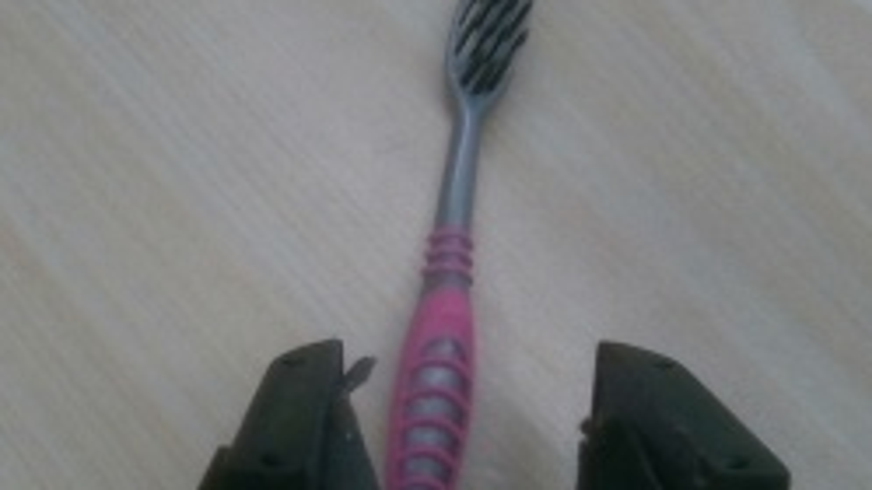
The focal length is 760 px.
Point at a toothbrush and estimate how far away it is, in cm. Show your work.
Pixel: (453, 302)
Edge pixels: (403, 346), (475, 356)
Size in pixels = √((475 - 403)² + (356 - 346)²) = 73 px
Actual size ≈ 1.2 cm
Distance = focal length · actual size / size in pixels = 760 · 1.2 / 73 = 12.5 cm
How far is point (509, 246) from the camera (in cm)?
14.0
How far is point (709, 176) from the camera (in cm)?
14.1
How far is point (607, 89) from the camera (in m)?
0.14
